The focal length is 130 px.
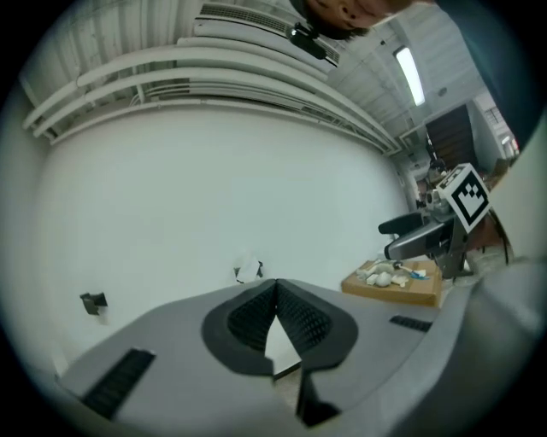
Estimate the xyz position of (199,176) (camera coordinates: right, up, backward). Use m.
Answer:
(-0.488, 0.279, -0.764)

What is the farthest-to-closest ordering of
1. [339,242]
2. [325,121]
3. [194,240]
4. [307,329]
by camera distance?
1. [325,121]
2. [339,242]
3. [194,240]
4. [307,329]

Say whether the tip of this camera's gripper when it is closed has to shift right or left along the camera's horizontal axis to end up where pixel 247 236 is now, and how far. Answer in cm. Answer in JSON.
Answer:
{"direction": "left", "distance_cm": 17.6}

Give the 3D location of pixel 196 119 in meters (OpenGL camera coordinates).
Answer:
(-0.640, 0.826, -0.817)

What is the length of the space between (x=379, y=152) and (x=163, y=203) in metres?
4.018

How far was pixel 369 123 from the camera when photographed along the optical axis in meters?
1.483

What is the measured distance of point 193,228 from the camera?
0.695 meters

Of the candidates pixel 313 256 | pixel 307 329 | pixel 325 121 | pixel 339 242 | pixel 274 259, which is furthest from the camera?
pixel 325 121

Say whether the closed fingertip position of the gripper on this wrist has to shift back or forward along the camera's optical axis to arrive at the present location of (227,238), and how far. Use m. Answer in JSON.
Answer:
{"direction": "forward", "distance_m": 0.654}

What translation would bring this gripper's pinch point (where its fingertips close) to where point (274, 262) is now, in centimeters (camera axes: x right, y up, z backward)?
(0.1, -24.7, -74.0)

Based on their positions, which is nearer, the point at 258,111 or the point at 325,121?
the point at 258,111

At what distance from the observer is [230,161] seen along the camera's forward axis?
0.871 meters

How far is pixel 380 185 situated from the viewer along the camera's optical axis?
189.6 centimetres

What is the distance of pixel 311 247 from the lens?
995mm

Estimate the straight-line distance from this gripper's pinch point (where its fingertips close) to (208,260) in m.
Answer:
0.727

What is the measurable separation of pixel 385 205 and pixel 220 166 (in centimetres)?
253.9

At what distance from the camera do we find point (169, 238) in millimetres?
625

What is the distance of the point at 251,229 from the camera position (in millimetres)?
837

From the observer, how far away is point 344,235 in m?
1.183

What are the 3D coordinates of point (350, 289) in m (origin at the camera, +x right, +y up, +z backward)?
(0.657, -0.609, -0.921)

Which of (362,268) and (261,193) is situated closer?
(261,193)

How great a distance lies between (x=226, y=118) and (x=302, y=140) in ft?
2.589

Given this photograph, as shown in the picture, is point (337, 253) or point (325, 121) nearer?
point (337, 253)

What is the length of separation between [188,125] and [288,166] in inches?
35.39

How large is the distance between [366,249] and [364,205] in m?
0.573

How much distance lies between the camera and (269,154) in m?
1.023

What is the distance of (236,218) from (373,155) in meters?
2.956
